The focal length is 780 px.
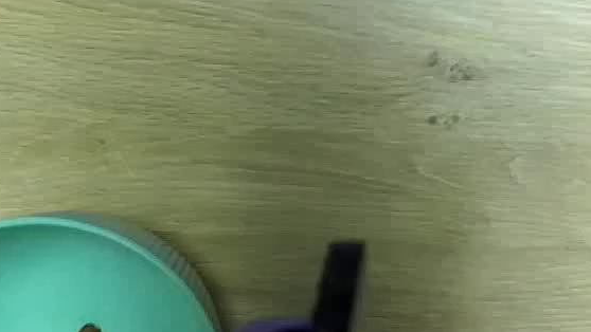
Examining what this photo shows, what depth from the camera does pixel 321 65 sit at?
0.399 meters

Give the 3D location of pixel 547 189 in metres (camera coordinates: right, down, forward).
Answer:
(0.134, 0.012, 0.400)

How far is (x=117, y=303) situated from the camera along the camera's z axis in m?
0.434

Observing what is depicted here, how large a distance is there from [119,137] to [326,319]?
0.311 meters

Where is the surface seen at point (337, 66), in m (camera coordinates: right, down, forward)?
(0.022, -0.051, 0.398)

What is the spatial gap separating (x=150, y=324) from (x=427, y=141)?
0.179m

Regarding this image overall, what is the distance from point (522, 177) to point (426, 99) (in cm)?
6.6

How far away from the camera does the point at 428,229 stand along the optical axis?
41.3 cm

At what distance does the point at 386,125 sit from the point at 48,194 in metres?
0.181

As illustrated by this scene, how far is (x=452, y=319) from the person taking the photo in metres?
0.423

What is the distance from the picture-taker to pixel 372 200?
0.413 meters

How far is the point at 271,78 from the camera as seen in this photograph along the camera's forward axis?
15.89 inches

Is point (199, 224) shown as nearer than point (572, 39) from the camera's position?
No

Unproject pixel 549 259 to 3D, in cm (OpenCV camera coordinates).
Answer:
(13.9, 5.1, 40.9)

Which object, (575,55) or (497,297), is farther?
(497,297)

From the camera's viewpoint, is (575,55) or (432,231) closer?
(575,55)

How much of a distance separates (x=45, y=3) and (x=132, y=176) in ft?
0.308

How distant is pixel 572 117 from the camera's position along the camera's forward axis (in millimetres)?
390

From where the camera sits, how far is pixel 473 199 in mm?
406

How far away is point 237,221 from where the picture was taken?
424mm

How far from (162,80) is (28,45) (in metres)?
0.067
